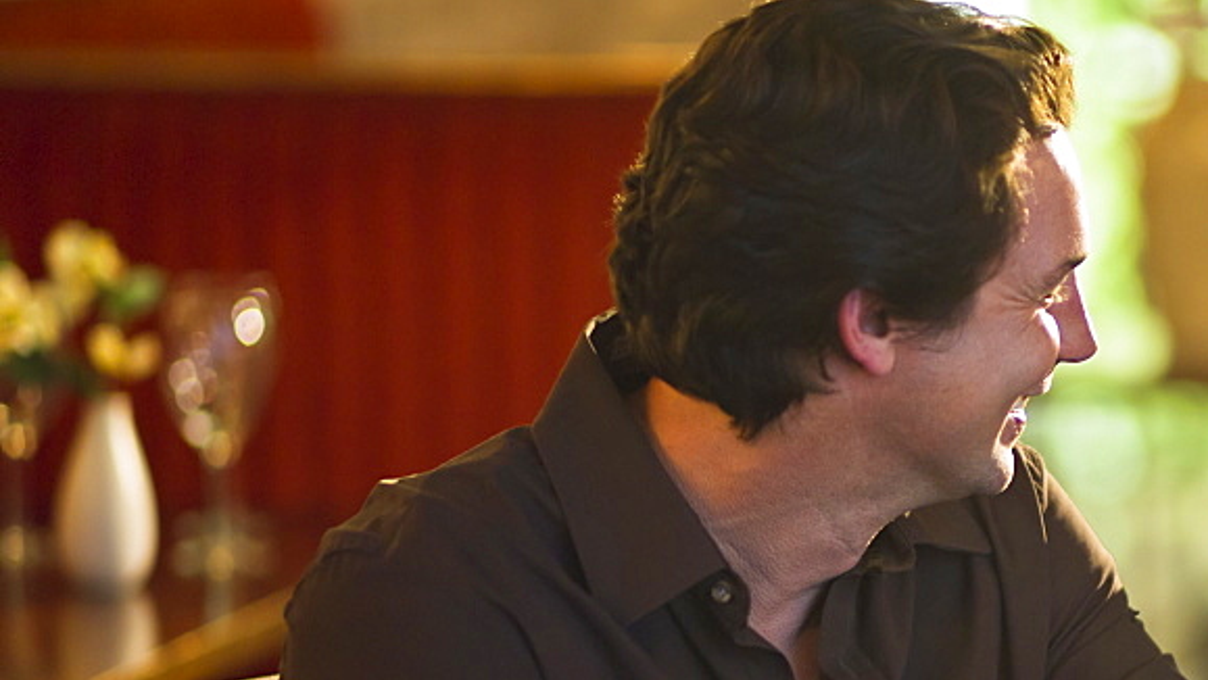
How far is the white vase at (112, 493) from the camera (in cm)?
560.1
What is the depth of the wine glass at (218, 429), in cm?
613.8
